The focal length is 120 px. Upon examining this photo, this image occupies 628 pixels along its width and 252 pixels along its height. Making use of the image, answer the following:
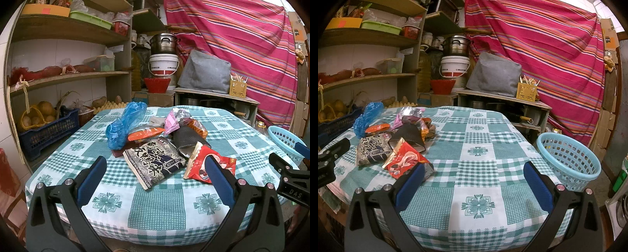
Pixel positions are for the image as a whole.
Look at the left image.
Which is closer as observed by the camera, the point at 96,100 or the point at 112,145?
the point at 112,145

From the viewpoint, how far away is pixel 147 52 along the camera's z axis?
46.31 inches

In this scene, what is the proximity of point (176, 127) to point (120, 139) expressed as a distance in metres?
0.134

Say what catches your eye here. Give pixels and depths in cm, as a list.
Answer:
- black-and-white snack bag (155,163): 21.0 cm
- pink foil wrapper (171,124): 28.5 cm
- orange wrapper (145,133): 26.8 cm
- white bucket (163,64): 104.8 cm
- blue plastic bag (126,126): 25.3 cm
- red bowl (157,84): 93.9 cm

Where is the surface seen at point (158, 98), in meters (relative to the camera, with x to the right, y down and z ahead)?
(0.027, -0.190, 0.899)

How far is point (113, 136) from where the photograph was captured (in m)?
0.229

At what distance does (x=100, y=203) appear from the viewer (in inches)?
5.57

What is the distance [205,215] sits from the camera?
0.404ft

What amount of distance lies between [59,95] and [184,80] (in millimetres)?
1067

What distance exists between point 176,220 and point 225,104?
1.181 meters

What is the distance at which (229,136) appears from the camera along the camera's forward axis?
341mm

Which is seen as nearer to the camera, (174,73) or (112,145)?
(112,145)

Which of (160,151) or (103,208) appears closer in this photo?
(103,208)

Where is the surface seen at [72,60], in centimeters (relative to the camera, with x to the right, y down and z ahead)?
(-55.9, -42.8, 59.0)

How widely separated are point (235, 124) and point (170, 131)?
340 mm

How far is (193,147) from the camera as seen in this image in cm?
23.6

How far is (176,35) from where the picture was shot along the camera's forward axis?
3.663ft

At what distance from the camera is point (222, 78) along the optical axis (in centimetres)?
84.7
